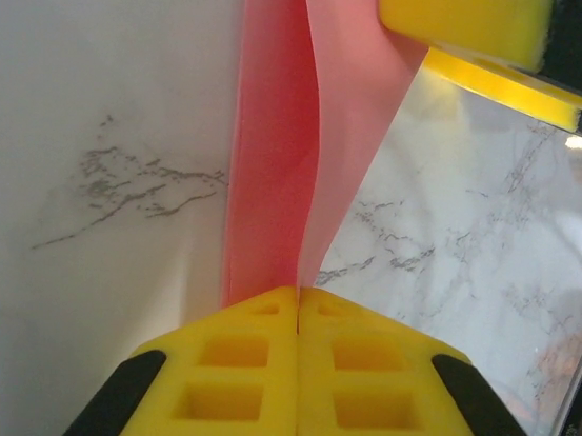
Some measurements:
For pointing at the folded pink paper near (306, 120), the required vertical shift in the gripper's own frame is up.
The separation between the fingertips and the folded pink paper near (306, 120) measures 1.7 in.
